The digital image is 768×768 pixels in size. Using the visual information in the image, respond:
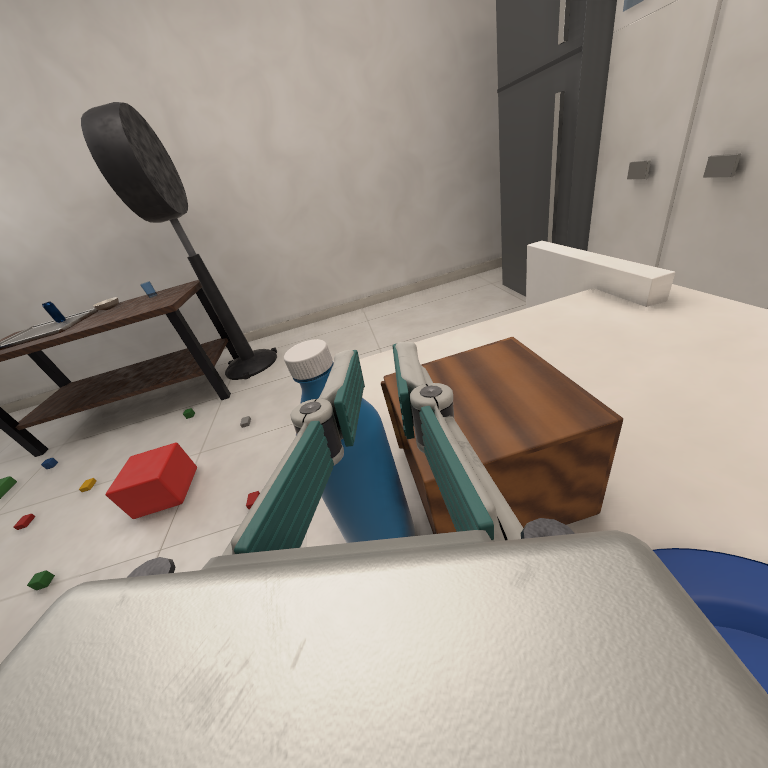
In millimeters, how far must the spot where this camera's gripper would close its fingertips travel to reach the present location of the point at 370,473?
129

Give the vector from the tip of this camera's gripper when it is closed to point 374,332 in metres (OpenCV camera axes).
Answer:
(-0.076, -0.427, 2.494)

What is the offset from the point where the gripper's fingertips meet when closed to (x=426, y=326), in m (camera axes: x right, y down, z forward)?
(0.340, -0.453, 2.362)

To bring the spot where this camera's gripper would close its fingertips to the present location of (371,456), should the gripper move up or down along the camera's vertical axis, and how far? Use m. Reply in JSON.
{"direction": "down", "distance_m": 0.063}

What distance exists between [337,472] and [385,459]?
0.156ft

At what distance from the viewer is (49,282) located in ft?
8.620

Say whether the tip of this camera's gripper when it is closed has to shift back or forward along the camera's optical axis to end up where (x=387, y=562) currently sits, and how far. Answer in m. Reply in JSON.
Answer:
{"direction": "back", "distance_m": 0.123}

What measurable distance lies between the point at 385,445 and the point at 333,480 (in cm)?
5.4

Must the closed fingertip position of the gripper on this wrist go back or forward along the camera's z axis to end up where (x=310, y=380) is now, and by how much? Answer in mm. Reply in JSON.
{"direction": "forward", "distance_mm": 66}

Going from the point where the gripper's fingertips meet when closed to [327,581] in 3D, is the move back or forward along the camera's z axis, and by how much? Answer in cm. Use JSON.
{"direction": "back", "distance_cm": 12.5}

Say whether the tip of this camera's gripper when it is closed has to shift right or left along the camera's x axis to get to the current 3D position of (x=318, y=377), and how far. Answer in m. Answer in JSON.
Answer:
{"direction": "left", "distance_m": 0.046}

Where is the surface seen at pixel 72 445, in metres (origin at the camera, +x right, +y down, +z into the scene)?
(-2.214, 0.437, 2.274)

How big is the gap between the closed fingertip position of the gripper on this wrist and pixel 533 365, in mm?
255

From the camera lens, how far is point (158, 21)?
202.8cm

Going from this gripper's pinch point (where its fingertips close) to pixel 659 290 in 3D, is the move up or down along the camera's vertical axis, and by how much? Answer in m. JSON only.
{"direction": "up", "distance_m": 0.187}

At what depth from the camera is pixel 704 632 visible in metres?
0.036

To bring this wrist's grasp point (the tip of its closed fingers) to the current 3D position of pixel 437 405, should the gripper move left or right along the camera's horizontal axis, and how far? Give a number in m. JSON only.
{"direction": "right", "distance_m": 0.023}

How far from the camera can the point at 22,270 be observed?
255.2cm

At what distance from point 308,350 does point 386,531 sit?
19.7cm

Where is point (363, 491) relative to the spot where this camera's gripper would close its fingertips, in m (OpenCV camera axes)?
(-0.014, 0.096, 0.107)
